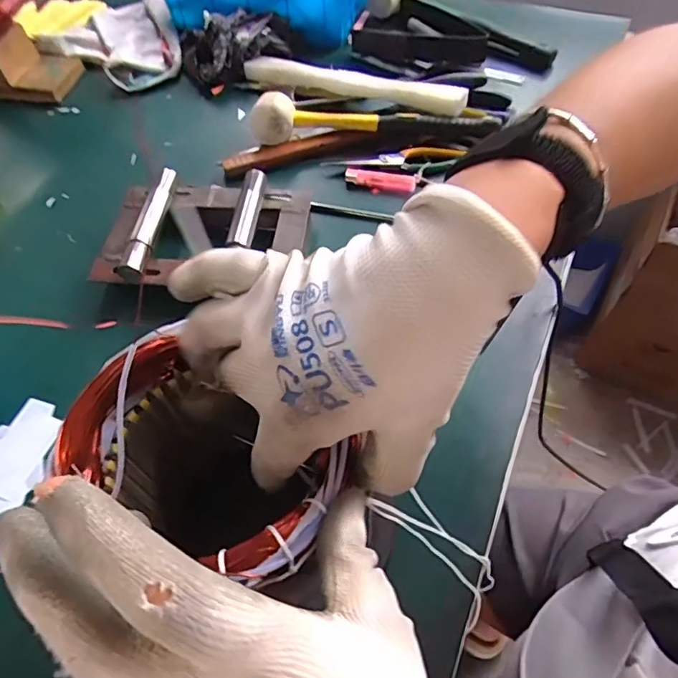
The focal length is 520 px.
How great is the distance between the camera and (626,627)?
0.375 metres

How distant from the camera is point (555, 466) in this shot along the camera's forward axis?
1157 mm

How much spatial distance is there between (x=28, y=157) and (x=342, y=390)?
2.229ft

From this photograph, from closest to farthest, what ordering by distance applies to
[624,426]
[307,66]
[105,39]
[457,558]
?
[457,558] < [307,66] < [105,39] < [624,426]

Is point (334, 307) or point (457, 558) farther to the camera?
point (457, 558)

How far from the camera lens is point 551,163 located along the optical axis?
201 millimetres

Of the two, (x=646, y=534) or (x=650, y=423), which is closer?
(x=646, y=534)

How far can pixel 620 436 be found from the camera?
1224mm

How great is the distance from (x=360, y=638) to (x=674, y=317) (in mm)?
1076

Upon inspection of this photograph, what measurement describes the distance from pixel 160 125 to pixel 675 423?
1269 millimetres

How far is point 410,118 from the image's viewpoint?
597 mm

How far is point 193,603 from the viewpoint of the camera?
0.140 meters

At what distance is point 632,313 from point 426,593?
36.74 inches

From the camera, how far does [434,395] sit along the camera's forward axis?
0.621ft

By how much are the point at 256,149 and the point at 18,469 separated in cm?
41.3

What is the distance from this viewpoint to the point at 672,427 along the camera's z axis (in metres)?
1.227

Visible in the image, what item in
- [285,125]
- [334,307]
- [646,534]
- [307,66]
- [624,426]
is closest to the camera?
[334,307]

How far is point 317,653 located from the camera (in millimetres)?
155

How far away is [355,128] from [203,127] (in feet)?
0.693

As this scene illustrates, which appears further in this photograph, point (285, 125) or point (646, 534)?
point (285, 125)

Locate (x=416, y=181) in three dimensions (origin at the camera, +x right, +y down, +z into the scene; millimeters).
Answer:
(87, -176, 576)

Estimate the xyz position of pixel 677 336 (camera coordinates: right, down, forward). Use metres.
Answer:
(0.691, -0.005, 1.051)

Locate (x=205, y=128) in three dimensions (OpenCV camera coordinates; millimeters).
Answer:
(-174, -274, 671)
